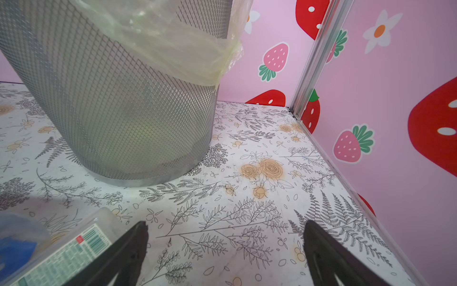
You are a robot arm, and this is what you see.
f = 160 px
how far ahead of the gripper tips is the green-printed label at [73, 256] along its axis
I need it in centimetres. 2.8
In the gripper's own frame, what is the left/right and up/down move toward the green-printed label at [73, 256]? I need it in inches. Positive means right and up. [-5.8, -3.0]
